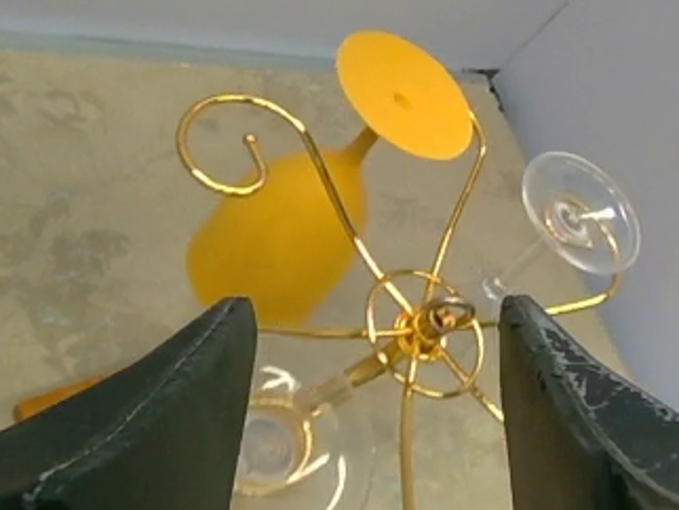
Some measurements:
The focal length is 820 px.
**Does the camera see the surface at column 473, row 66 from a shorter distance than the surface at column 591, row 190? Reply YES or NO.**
NO

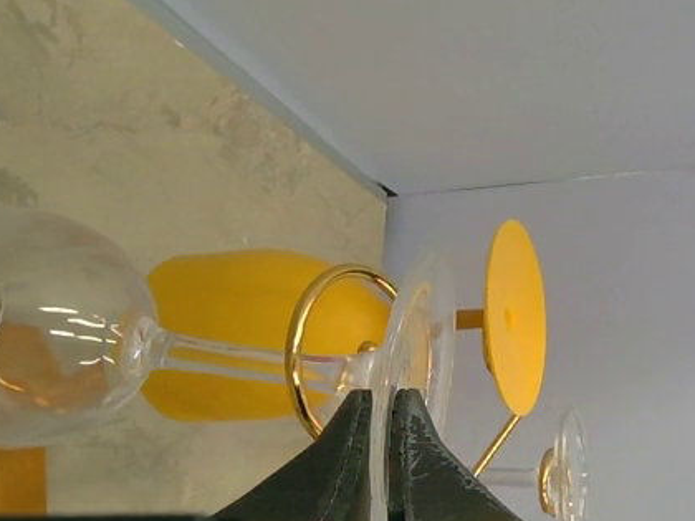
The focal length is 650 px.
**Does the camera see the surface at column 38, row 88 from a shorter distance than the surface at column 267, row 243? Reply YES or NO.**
YES

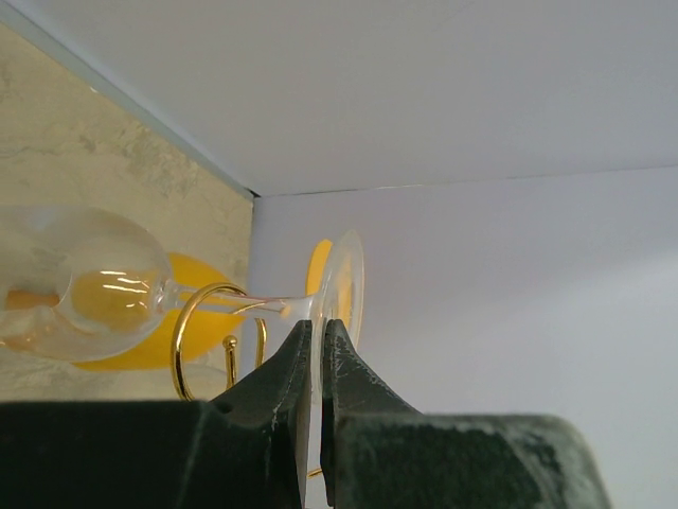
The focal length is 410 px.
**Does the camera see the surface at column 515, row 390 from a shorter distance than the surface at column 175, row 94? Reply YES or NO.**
NO

